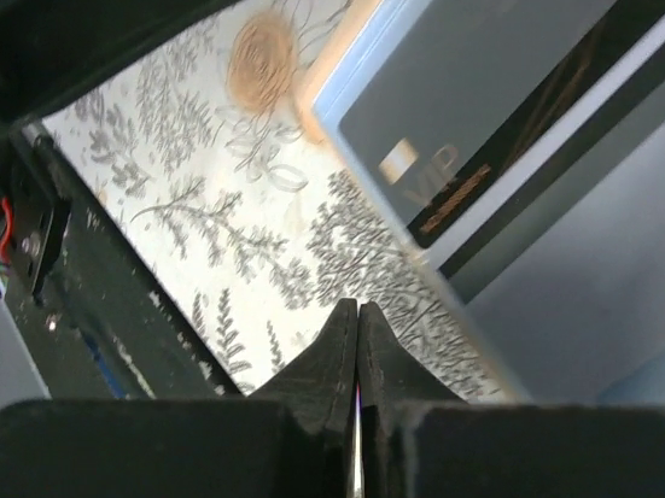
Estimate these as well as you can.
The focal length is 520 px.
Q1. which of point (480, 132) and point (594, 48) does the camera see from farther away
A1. As for point (480, 132) and point (594, 48), the farther away is point (480, 132).

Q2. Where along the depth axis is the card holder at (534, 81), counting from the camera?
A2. Relative to the camera, the card holder at (534, 81) sits at a depth of 0.127 meters.

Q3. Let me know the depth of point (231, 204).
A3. Point (231, 204) has a depth from the camera of 0.218 meters.

